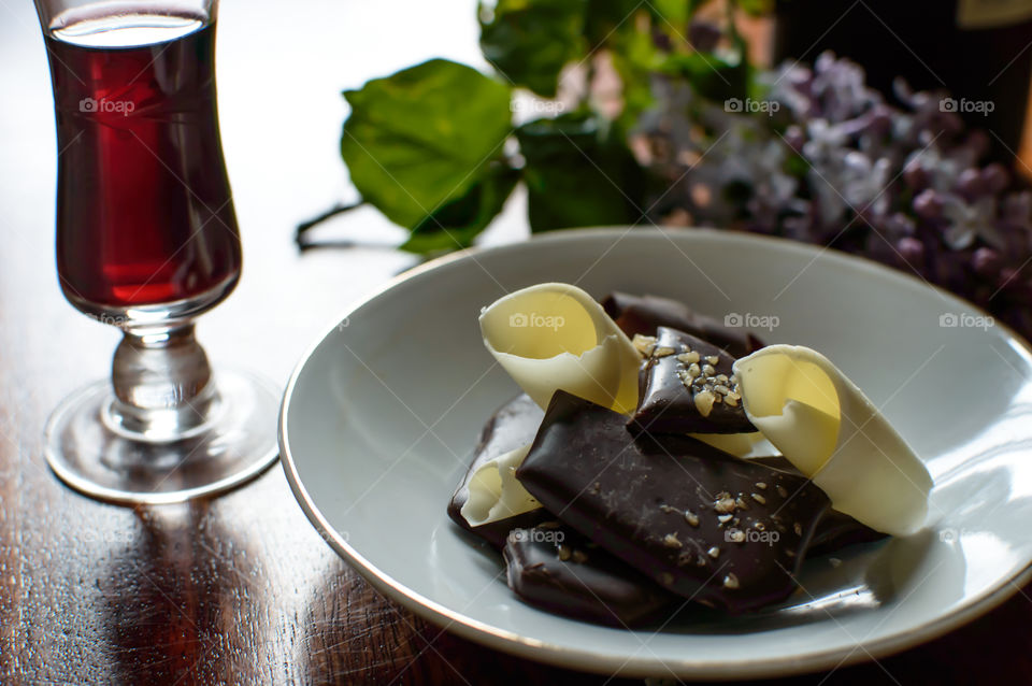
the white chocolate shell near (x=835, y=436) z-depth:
253 mm
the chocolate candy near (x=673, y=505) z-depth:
240 mm
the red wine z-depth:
280 mm
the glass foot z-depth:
297 mm
